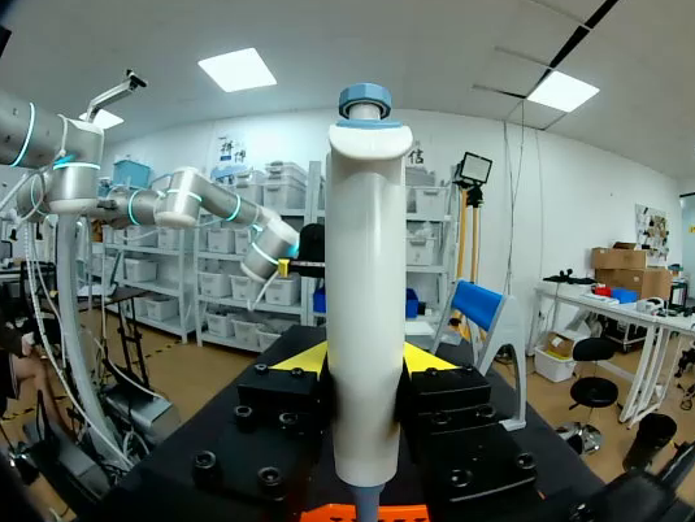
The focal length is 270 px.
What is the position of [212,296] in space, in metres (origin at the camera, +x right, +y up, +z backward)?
(-1.296, -0.353, -2.389)

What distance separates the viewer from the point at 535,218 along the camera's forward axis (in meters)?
2.518

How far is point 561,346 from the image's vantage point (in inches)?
66.85

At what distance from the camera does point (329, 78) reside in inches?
84.92

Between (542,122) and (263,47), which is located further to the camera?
(542,122)

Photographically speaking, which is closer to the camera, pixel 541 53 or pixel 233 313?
pixel 541 53

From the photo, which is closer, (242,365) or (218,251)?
(242,365)

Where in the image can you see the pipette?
[364,318]

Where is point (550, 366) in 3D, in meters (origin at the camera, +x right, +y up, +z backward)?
(1.686, -0.937, -1.725)

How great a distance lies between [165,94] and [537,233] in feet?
14.629

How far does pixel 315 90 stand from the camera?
7.746 feet

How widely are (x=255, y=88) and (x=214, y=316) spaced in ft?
7.649

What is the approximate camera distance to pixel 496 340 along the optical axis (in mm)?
378

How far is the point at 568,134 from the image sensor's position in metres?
2.324

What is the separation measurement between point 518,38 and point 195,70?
2769mm

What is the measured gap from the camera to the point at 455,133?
2.583 metres

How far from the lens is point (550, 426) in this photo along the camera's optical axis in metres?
0.349

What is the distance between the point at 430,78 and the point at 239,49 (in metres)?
1.700
